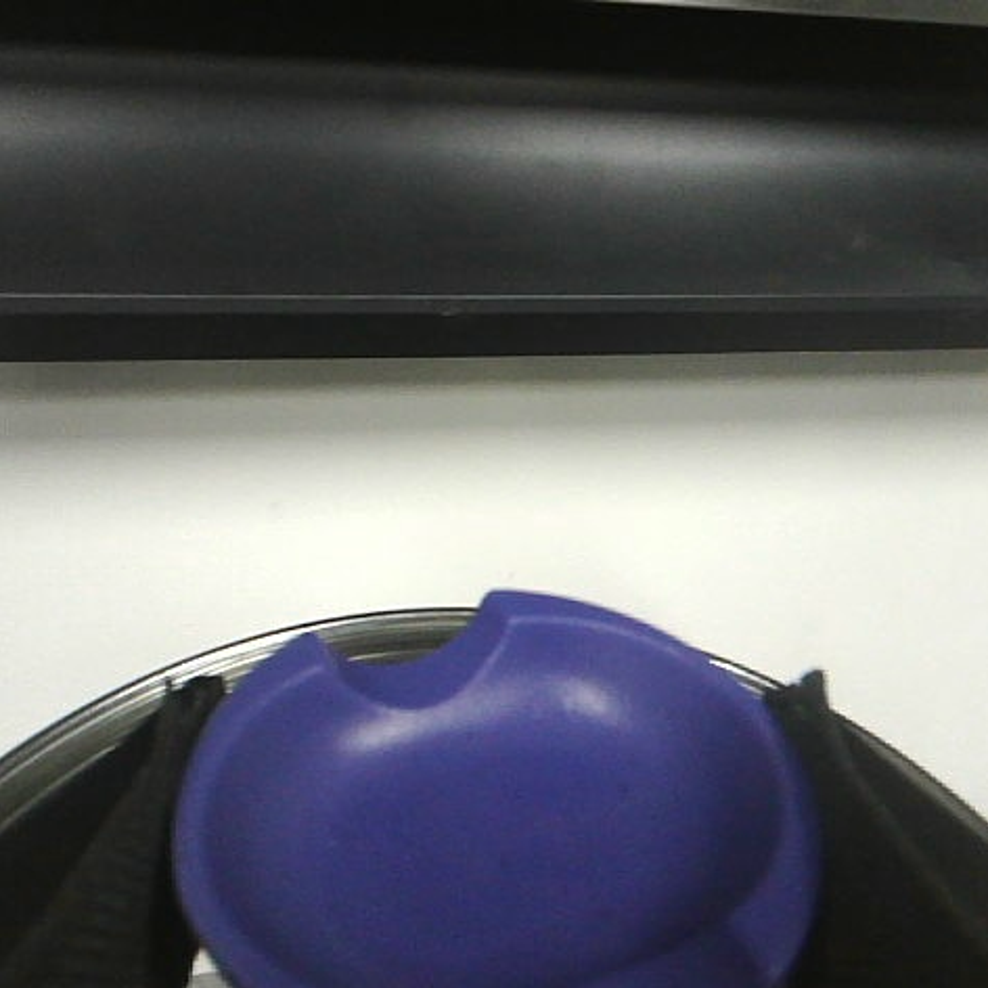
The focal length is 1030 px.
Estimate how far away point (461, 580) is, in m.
0.46
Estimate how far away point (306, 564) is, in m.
0.44
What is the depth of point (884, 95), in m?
0.43
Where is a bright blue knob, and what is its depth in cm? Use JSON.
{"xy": [549, 811], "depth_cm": 9.9}
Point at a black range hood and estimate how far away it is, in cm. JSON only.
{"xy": [260, 178], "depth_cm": 36.2}
